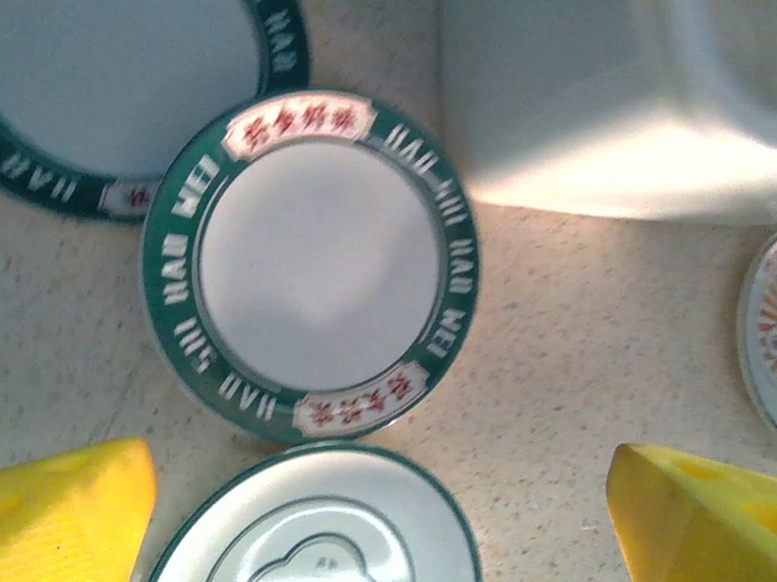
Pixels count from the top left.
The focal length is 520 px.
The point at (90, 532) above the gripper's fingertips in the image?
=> no
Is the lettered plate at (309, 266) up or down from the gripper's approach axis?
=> down
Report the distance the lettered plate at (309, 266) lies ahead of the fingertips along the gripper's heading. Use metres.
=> 0.187
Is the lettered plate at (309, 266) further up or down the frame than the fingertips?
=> up
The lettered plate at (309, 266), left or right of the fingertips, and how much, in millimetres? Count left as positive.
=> 39
